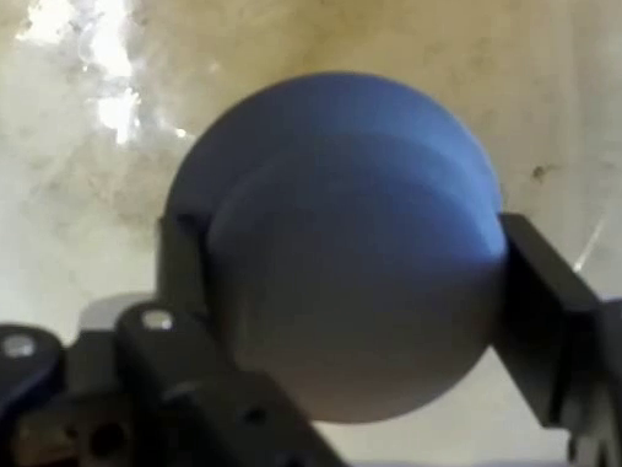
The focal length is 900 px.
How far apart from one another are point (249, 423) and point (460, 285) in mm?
67

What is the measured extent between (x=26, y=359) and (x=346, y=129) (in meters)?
0.07

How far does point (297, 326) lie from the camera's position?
6.01 inches

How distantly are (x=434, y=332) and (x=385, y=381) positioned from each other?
1.2cm

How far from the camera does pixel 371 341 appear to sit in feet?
0.51

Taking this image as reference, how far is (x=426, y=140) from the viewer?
158 millimetres

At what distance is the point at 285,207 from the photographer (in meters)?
0.15

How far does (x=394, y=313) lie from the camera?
15.4 cm

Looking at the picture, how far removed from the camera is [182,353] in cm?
11.7

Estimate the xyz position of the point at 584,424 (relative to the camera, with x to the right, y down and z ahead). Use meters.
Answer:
(0.037, 0.026, 0.134)

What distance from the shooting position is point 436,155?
15.7 centimetres

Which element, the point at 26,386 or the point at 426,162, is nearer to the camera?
the point at 26,386

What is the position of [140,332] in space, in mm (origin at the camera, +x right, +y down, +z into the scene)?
(-23, 13, 121)

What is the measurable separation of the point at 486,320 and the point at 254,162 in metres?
0.05

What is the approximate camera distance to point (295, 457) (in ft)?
0.30

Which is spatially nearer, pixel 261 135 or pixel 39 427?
pixel 39 427

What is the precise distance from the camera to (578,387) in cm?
13.9

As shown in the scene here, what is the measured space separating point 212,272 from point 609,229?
11.4cm

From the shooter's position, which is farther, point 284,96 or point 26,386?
point 284,96

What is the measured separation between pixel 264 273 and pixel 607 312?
0.170 feet

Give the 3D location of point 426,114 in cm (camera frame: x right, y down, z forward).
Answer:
(2.0, -2.1, 16.5)
